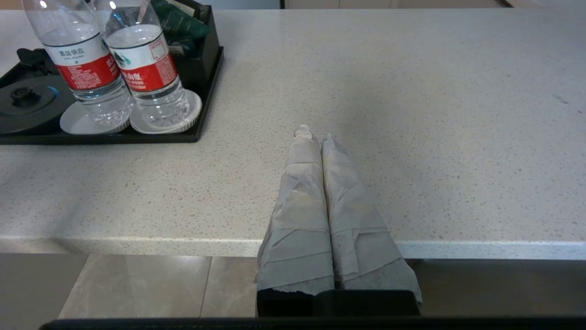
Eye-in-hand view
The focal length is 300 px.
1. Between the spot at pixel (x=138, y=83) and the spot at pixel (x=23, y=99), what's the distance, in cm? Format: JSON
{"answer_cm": 17.5}
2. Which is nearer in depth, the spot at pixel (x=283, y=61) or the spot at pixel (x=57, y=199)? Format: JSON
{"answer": "spot at pixel (x=57, y=199)"}
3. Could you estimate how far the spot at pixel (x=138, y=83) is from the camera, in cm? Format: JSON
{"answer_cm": 34.1}
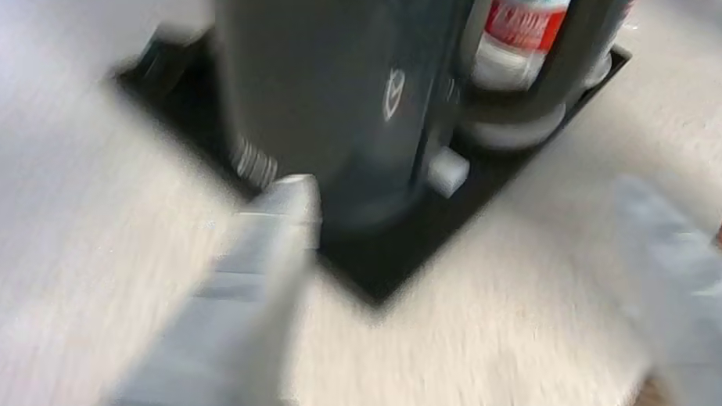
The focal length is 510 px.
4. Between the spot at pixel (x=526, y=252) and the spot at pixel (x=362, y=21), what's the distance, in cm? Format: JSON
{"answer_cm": 18.9}
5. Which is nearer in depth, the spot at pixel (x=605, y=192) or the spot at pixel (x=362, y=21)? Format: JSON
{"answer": "spot at pixel (x=362, y=21)"}
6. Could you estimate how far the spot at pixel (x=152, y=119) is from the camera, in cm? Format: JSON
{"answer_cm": 36.2}
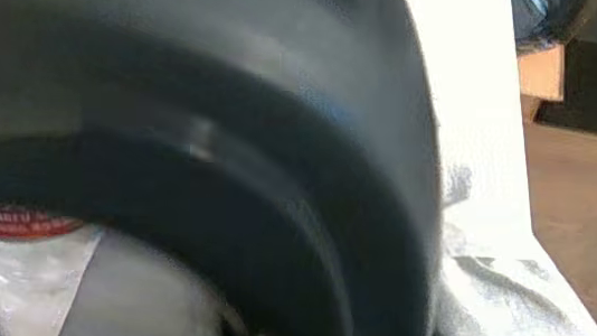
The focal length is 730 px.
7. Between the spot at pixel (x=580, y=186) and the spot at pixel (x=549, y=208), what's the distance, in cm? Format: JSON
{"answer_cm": 9.5}
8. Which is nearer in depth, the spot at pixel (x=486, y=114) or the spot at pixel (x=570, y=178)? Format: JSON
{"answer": "spot at pixel (x=486, y=114)"}
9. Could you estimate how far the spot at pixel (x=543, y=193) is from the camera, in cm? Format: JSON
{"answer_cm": 140.6}
